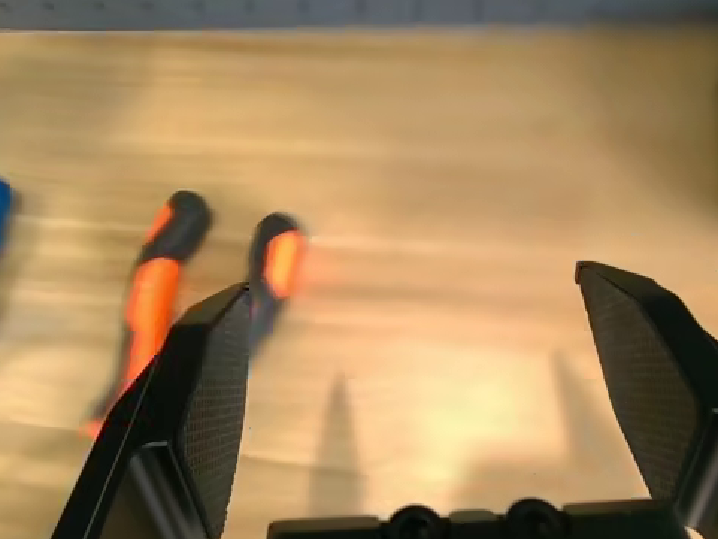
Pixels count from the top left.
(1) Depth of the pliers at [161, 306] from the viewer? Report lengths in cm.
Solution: 23.2 cm
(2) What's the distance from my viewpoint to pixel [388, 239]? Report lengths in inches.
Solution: 9.3 in
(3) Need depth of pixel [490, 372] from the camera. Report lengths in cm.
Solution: 21.6 cm
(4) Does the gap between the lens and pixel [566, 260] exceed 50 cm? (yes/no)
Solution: no
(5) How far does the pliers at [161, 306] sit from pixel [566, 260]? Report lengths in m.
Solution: 0.158 m
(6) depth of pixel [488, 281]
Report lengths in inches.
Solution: 8.9 in
